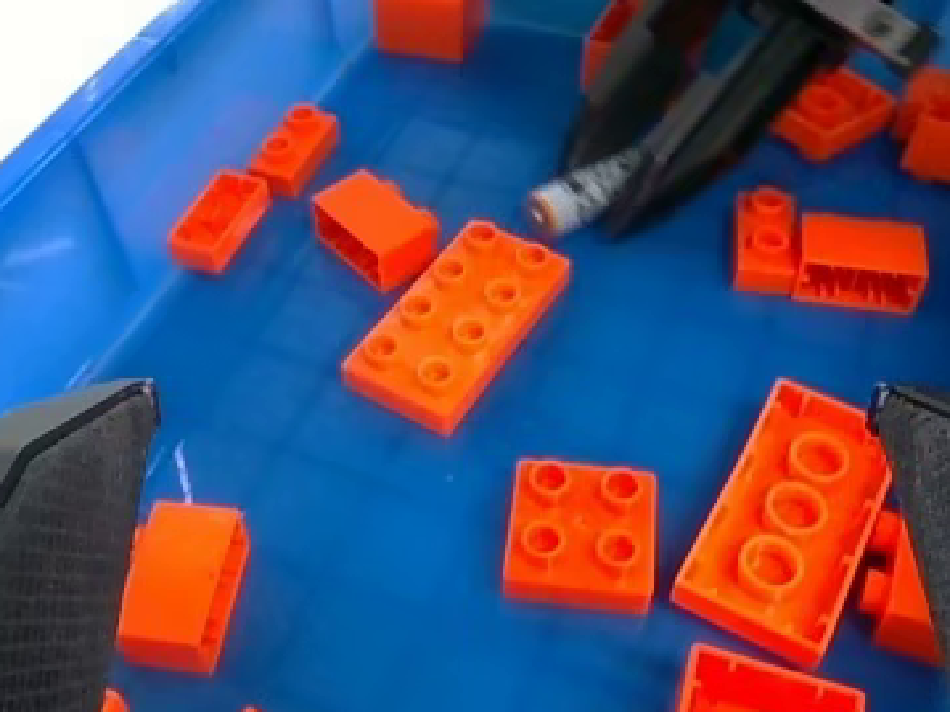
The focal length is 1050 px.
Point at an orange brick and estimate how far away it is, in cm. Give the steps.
Pixel: (453, 332)
Opposite edges: (414, 288), (504, 358)
Apparent size = sqrt((504 - 414)**2 + (358 - 288)**2) = 114 px
Actual size ~ 2.8 cm
Depth = focal length * actual size / apparent size = 1050 * 2.8 / 114 = 25.8 cm
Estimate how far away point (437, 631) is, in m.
0.208
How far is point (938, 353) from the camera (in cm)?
24.6
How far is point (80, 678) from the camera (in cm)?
7.9
